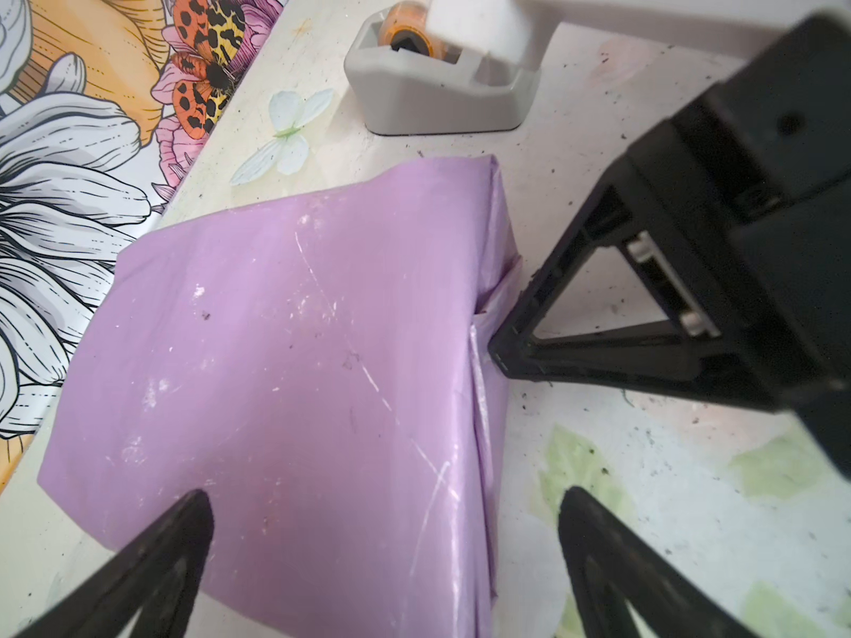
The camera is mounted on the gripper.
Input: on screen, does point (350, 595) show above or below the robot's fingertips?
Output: below
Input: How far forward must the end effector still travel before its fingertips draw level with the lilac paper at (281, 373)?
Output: 0.054 m
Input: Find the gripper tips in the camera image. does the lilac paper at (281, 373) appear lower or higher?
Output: higher
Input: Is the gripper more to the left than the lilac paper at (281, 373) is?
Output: no
